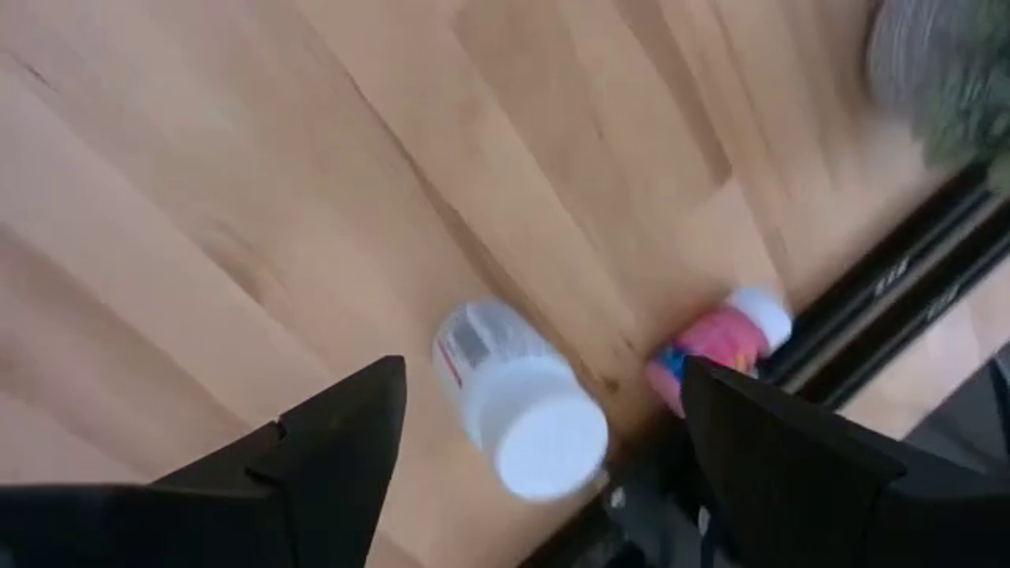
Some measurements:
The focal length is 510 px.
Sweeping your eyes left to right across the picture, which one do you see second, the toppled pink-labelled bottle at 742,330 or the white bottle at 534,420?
the toppled pink-labelled bottle
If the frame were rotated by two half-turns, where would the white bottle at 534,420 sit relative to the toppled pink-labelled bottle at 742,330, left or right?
left
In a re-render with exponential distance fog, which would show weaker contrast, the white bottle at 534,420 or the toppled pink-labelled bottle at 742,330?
the toppled pink-labelled bottle
